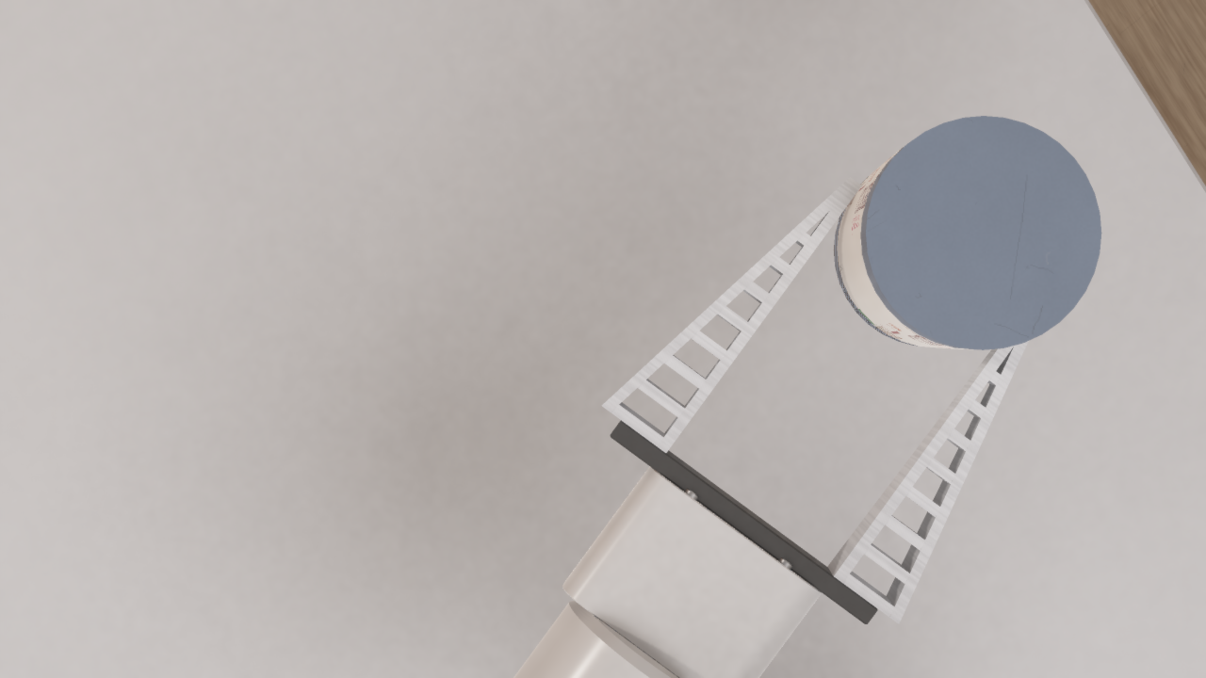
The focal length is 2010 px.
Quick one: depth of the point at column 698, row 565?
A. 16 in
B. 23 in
B
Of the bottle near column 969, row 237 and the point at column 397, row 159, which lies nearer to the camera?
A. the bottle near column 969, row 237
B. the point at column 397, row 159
A
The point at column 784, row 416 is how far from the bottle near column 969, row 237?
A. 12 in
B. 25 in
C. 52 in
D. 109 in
A
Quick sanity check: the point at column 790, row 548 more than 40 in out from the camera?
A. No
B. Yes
A
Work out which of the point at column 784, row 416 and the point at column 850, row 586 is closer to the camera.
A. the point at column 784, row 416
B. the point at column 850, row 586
B
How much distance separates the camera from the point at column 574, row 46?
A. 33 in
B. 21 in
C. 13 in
A
